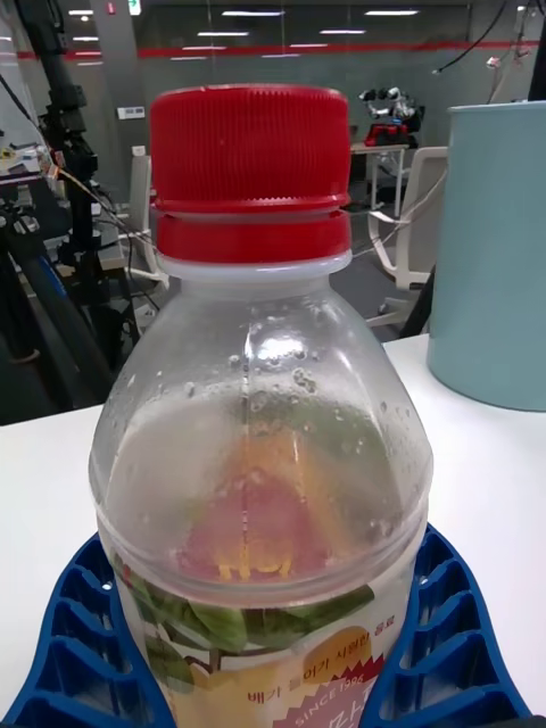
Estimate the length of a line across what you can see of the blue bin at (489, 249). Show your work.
Real size ≈ 22.6 cm
Opposite edges: (486, 105), (486, 404)
Apparent size = 404 - 105 = 299 px
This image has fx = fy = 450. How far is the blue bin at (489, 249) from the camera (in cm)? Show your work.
Distance = focal length * real size / apparent size = 450 * 22.6 / 299 = 34.0 cm
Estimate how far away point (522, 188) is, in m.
0.292
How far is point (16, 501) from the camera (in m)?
0.306
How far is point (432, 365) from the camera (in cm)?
42.0
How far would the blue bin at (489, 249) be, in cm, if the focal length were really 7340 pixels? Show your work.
Distance = focal length * real size / apparent size = 7340 * 22.6 / 299 = 554.8 cm
